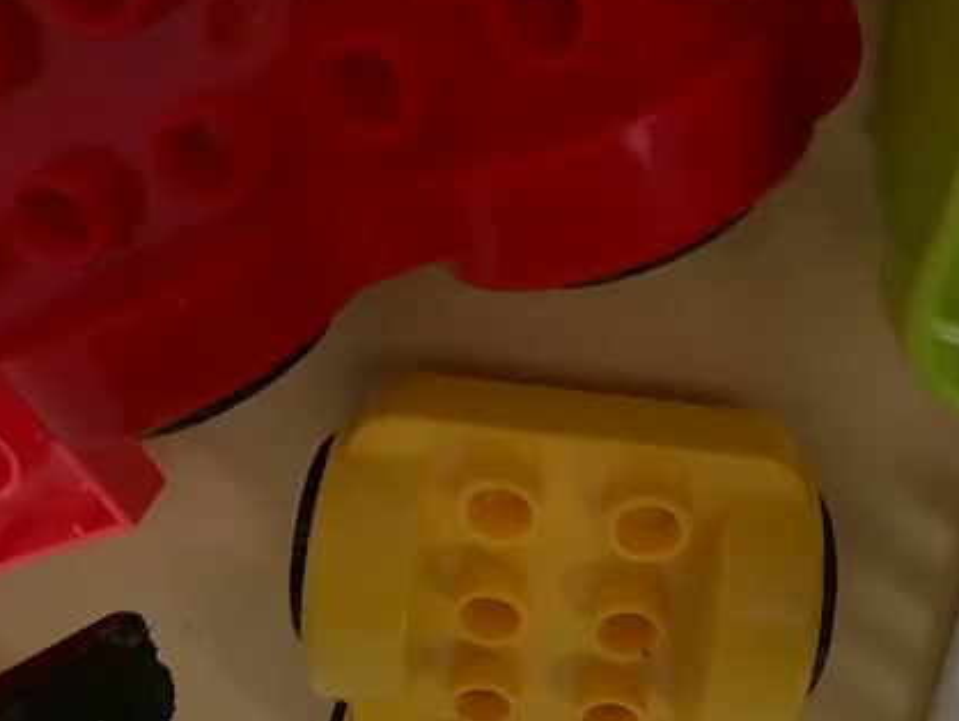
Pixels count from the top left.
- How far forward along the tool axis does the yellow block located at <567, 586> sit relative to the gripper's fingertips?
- Only counting the approach direction, the yellow block located at <567, 586> is forward of the fingertip plane by 0.009 metres.
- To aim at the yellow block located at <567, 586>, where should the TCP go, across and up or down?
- Aligning the claw with the yellow block located at <567, 586> in the gripper's frame takes 0.002 metres to the left and 0.004 metres up.
